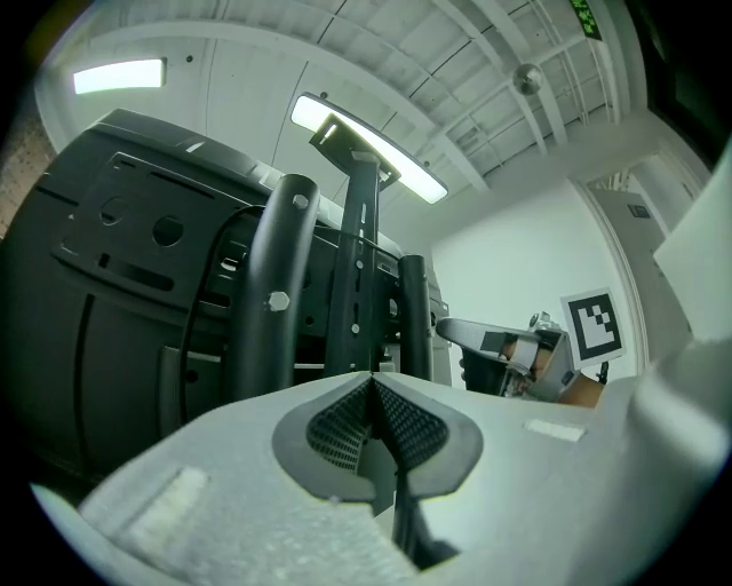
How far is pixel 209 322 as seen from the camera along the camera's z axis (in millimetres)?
112

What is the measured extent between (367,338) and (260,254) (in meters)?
0.156

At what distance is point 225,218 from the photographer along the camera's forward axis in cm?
13.1

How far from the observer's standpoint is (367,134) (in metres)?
0.798

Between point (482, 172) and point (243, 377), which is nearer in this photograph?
point (243, 377)

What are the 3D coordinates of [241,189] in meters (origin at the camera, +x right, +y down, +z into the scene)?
(-0.215, -0.170, 0.231)

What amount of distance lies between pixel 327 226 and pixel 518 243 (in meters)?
1.401

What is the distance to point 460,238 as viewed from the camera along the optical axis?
1487mm

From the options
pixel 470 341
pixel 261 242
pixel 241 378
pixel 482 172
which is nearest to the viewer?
pixel 241 378

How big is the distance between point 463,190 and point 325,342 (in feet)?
6.586

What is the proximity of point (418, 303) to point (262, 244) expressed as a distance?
21.6cm

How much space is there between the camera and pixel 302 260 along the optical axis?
13.3cm

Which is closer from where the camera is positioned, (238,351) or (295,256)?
(238,351)

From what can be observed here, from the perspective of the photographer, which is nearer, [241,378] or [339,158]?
[241,378]

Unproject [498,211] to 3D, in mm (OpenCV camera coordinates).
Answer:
(1101, -664, 1192)

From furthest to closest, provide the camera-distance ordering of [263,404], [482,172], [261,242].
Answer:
[482,172]
[261,242]
[263,404]

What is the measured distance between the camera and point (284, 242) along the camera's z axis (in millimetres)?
124

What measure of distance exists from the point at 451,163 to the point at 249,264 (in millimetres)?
1829

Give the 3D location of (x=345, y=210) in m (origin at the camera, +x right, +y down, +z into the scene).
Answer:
(-0.034, -0.122, 0.251)

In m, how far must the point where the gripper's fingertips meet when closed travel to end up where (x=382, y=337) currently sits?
0.141

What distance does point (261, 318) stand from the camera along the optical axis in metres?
0.101

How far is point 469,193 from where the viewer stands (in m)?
1.454

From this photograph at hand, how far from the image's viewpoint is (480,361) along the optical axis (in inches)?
5.59

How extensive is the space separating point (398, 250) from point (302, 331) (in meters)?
0.488

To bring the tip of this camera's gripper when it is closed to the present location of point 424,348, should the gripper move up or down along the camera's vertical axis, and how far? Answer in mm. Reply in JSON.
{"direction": "down", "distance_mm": 33}

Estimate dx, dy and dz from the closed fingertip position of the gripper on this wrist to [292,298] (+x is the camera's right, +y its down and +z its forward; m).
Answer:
(-0.062, -0.047, 0.006)

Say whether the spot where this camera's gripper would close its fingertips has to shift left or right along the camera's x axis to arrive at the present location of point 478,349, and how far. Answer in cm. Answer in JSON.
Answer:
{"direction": "right", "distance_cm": 9.2}
